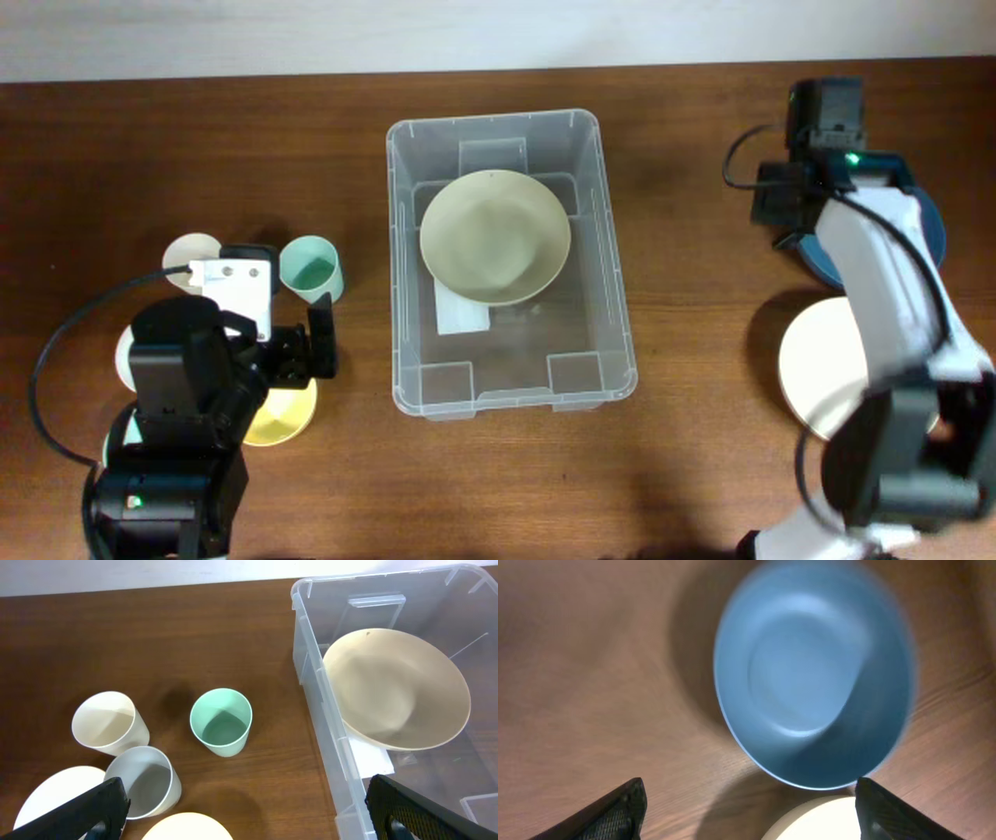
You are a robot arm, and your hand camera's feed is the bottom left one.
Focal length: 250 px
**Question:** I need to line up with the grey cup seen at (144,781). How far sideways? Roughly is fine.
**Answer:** Something like 14 cm left.

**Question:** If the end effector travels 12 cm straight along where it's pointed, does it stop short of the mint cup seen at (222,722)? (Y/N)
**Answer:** Y

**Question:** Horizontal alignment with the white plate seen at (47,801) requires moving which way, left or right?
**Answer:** The white plate seen at (47,801)? left.

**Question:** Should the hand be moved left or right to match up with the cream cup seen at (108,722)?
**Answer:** It's left for the cream cup seen at (108,722).

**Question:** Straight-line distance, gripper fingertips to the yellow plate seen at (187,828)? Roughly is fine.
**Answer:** The fingertips are 25 cm from the yellow plate seen at (187,828).

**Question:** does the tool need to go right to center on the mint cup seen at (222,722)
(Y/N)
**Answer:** N

